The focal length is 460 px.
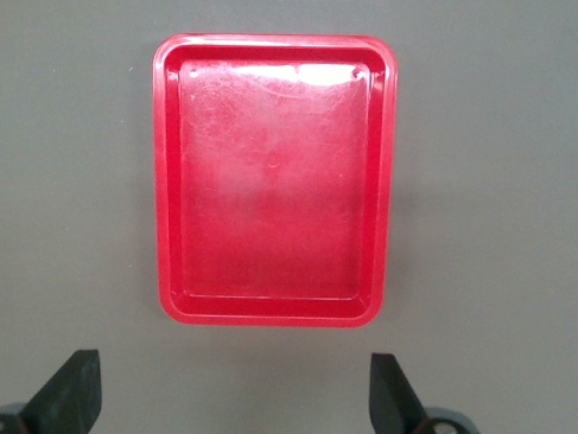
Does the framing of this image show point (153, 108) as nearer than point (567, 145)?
Yes

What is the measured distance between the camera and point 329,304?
1.854 ft

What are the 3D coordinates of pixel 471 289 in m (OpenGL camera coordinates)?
(0.223, -0.089, -0.575)

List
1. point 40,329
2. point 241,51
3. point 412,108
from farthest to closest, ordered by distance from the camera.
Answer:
point 40,329 → point 412,108 → point 241,51

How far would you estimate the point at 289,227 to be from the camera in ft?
1.809

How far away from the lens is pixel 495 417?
61.5 centimetres

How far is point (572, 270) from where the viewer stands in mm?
571

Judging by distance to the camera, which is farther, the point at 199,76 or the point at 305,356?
the point at 305,356

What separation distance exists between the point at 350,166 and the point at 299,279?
0.150 meters

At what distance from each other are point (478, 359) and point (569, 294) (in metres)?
0.135

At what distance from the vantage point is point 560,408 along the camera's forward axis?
613 millimetres

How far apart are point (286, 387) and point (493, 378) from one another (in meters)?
0.263

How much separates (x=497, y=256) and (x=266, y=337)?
0.983ft

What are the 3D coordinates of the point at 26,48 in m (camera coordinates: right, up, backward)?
(-0.300, 0.193, -0.501)

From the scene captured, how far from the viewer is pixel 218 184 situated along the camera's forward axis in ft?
1.768

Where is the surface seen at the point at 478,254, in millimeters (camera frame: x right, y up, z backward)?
(228, -44, -564)

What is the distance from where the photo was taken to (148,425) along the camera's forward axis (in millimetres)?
611

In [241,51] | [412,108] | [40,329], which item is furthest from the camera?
[40,329]

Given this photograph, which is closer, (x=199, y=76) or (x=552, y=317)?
(x=199, y=76)

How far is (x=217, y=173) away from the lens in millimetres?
536

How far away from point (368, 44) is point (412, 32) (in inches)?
2.53

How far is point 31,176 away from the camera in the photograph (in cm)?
53.5

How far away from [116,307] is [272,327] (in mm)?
197
